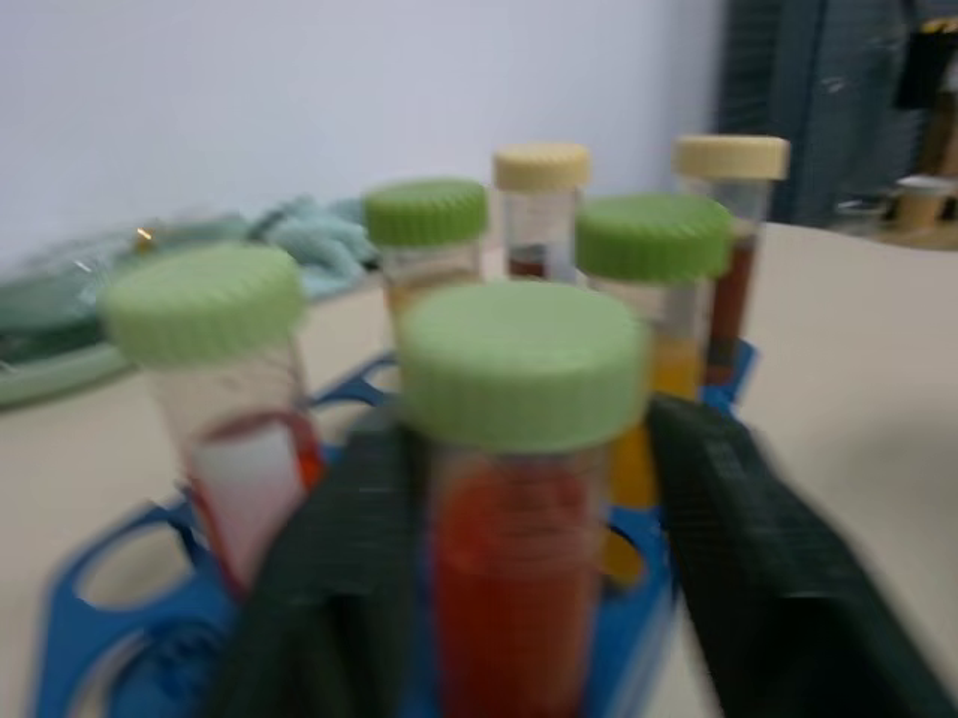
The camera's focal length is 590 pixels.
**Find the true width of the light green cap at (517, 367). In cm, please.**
3.6

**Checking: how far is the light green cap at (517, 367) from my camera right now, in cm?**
7.7

